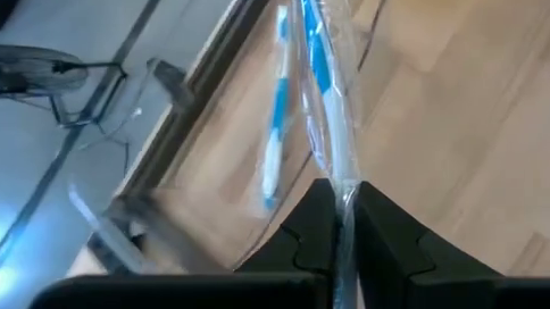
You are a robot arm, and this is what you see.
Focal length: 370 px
**what is distance of point (146, 55) to the camera
Give it in millimetres.**
1680 mm

**what is distance of point (469, 33) to the camera
Give it in millimetres.**
276 mm

**what is distance of point (278, 253) to the camera
Give it in millimetres.**
66 mm

**what is distance of point (40, 95) to the camera
Give it in millimetres.**
1797 mm

**what is distance of point (467, 208) to the camera
Give it in millimetres.**
256 mm

**what is distance of point (532, 23) to the camera
Give it in millimetres.**
257 mm

